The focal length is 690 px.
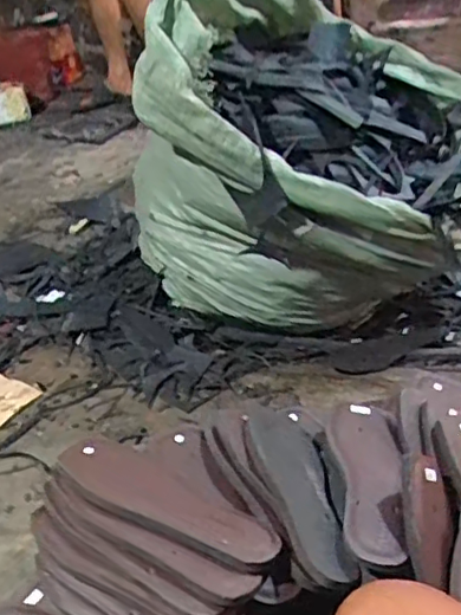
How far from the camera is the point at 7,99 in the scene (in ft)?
7.479

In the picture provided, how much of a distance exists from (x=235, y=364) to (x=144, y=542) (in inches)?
20.43

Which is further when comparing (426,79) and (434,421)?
(426,79)

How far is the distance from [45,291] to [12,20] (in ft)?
4.933

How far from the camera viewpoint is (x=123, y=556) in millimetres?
654

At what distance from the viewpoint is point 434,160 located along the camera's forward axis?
1135mm

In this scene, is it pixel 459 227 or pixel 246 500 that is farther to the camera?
pixel 459 227

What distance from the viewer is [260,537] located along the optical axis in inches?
25.93

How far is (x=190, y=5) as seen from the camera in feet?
3.102

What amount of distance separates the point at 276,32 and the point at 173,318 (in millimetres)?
508

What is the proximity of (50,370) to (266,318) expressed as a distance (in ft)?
1.281

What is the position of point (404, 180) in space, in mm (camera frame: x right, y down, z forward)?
(266, -192, 1071)

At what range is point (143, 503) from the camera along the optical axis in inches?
26.76

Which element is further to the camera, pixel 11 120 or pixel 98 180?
pixel 11 120

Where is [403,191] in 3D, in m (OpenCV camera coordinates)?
(0.261, -0.174, 1.057)

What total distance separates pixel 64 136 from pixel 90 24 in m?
0.564

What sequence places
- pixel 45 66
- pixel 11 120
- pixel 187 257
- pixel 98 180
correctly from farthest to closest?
pixel 45 66 > pixel 11 120 > pixel 98 180 > pixel 187 257

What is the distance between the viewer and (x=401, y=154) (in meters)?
1.081

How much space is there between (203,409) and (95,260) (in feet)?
1.580

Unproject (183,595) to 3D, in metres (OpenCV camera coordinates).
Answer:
(-0.044, 0.266, 0.618)

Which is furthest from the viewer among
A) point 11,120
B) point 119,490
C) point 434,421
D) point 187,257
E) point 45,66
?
point 45,66

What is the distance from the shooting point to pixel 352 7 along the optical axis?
8.371ft

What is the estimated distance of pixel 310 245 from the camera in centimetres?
104.0
